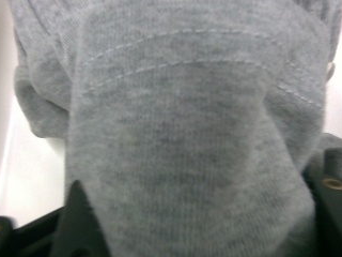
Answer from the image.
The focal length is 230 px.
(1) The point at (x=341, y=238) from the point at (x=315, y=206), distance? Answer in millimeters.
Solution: 13
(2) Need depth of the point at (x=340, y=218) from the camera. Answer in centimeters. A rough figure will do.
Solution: 6
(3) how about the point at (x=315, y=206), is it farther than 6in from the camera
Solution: no
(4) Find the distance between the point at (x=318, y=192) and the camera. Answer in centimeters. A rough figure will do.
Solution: 7
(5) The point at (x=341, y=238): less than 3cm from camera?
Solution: no
